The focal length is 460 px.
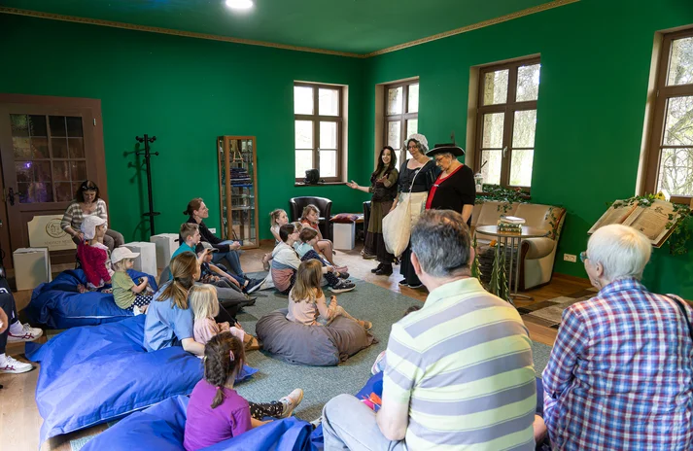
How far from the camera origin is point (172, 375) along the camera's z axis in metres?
2.56

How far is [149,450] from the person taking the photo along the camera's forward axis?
184 cm

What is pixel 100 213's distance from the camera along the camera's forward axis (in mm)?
5043

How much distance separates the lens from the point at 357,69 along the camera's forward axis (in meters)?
8.15

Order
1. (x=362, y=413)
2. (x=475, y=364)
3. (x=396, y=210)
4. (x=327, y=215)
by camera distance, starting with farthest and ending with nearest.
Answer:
1. (x=327, y=215)
2. (x=396, y=210)
3. (x=362, y=413)
4. (x=475, y=364)

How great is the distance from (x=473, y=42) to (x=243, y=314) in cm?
465

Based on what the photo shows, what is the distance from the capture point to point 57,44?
571 cm

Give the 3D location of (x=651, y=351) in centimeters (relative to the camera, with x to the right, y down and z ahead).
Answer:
(90, 37, 137)

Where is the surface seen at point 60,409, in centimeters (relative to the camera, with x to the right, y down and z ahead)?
(-143, 92, 232)

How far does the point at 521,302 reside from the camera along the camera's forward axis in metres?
4.49

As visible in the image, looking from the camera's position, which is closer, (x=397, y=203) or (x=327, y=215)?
(x=397, y=203)

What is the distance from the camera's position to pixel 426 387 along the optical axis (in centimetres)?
124

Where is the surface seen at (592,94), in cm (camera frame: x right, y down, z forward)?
(267, -142, 502)

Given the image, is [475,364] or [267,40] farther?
[267,40]

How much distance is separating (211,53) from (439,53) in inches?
131

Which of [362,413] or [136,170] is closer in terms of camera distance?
[362,413]

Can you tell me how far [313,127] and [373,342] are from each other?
5248 millimetres

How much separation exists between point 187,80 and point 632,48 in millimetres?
5519

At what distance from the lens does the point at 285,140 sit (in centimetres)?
754

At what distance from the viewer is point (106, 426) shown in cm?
247

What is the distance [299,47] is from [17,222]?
4651mm

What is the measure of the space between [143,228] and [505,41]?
5.43 metres

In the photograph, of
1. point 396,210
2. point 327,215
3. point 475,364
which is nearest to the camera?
point 475,364
